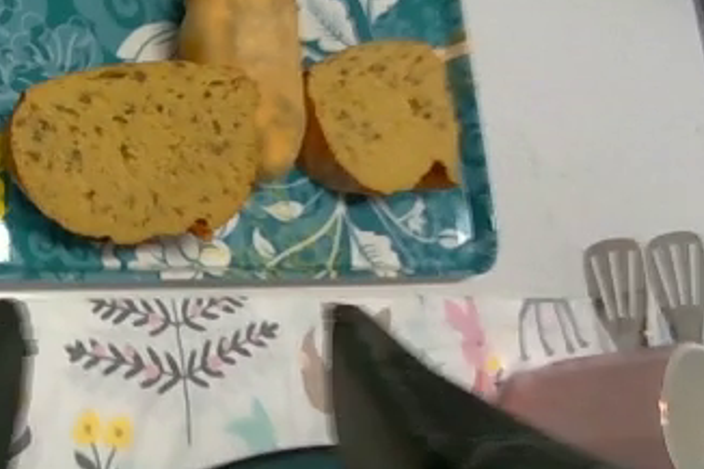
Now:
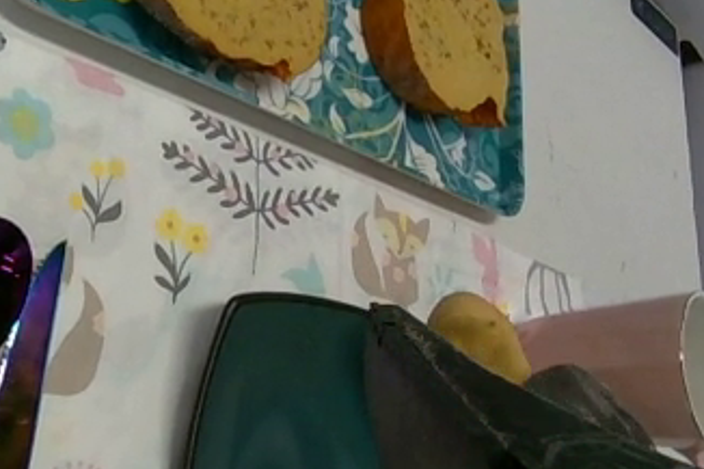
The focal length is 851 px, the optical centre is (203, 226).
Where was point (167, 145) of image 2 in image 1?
[71, 348]
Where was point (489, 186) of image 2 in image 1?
[459, 241]
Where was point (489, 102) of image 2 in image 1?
[435, 168]
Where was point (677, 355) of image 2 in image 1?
[659, 423]
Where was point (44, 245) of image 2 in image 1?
out of view
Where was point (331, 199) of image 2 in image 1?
[269, 332]
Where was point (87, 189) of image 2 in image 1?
out of view
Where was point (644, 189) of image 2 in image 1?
[659, 162]
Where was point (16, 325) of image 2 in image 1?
out of view
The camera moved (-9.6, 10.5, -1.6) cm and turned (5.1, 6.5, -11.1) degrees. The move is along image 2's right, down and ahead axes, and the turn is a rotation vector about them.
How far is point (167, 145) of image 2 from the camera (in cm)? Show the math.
Match in image 1: (71, 348)
Lens distortion: small
Without the rotation = (71, 348) rotated by (-5.1, -6.5, 11.1) degrees = (-62, 392)
Disparity in y = 392 - 145 = 247 px
Pixels from centre = 392 - 226 = 166 px
Depth = (focal length × move down - pixels from centre × move ahead) / disparity = (851 × 10.5 - 166 × (-1.6)) / 247 = (8935.5 - (-265.6)) / 247 = 9201.1 / 247 = 37.3 cm
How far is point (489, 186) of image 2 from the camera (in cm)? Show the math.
Match in image 1: (459, 241)
Lens distortion: small
Without the rotation = (459, 241) rotated by (-5.1, -6.5, 11.1) degrees = (344, 354)
Disparity in y = 354 - 186 = 168 px
Pixels from centre = 354 - 226 = 128 px
Depth = (focal length × move down - pixels from centre × move ahead) / disparity = (851 × 10.5 - 128 × (-1.6)) / 168 = (8935.5 - (-204.8)) / 168 = 9140.3 / 168 = 54.4 cm
